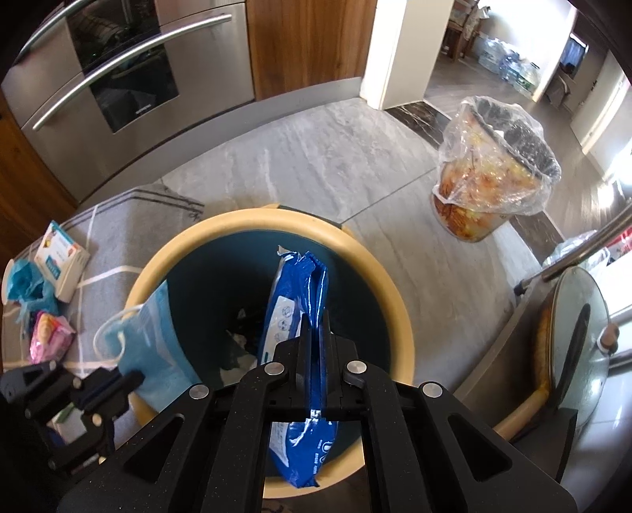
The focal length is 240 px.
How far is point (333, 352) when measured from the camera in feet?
0.293

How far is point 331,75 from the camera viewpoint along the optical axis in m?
0.644

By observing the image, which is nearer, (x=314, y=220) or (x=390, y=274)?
(x=314, y=220)

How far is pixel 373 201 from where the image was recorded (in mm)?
574

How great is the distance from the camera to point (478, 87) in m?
1.131

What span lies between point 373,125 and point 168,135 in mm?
637

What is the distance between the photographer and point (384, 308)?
0.205 m

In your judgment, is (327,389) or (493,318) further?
(493,318)

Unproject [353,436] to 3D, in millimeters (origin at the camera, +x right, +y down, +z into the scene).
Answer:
(31, 147, 164)

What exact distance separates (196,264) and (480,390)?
0.450m

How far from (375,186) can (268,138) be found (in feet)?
1.152

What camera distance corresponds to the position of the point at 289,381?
76 mm

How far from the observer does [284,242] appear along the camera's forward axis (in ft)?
0.793

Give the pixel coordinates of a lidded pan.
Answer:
(577, 347)

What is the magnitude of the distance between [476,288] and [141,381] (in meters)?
0.626

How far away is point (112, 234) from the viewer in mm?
247

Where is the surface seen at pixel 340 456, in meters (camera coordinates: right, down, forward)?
(0.019, 0.157, 0.148)
